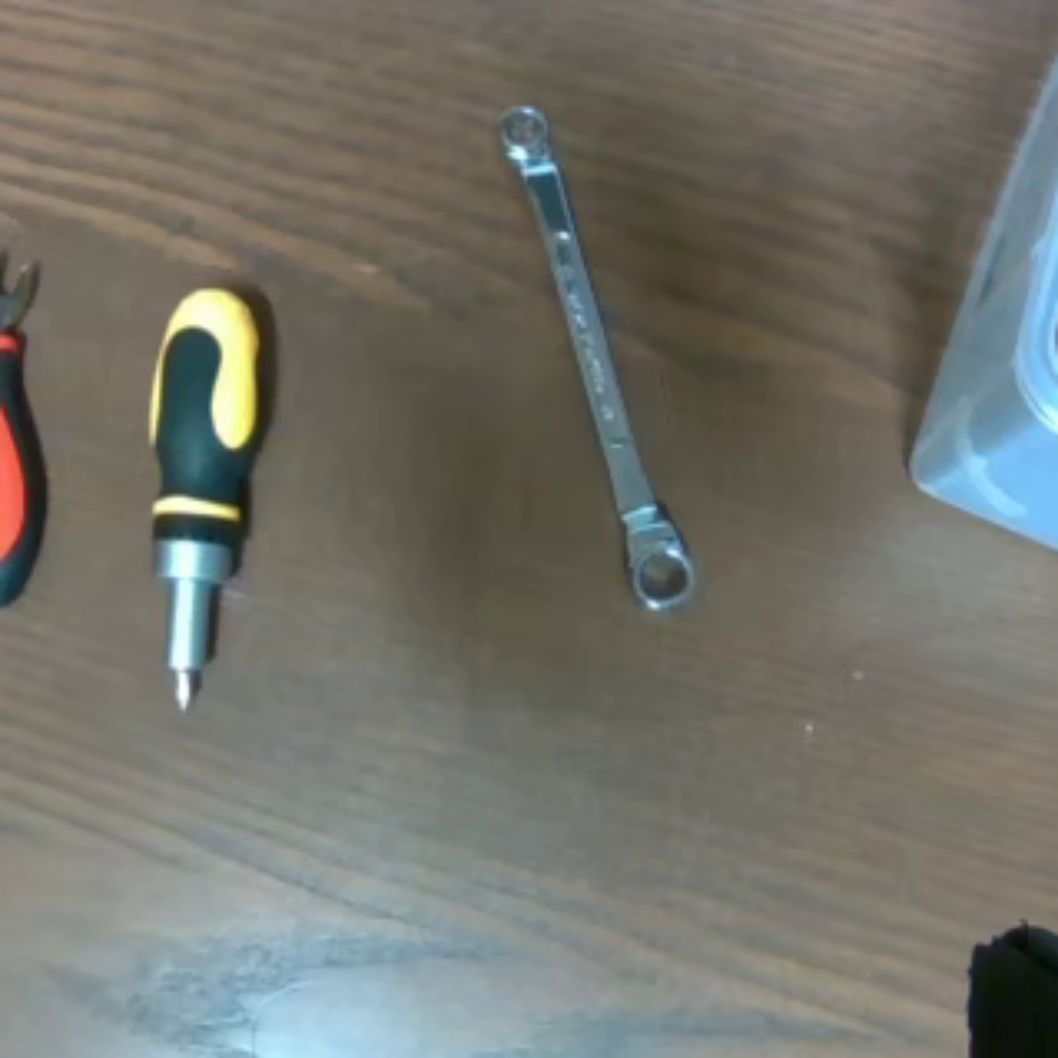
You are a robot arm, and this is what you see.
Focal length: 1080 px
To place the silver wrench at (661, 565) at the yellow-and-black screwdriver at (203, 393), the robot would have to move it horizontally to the left in the image.
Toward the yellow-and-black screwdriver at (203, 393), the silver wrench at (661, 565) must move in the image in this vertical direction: up.
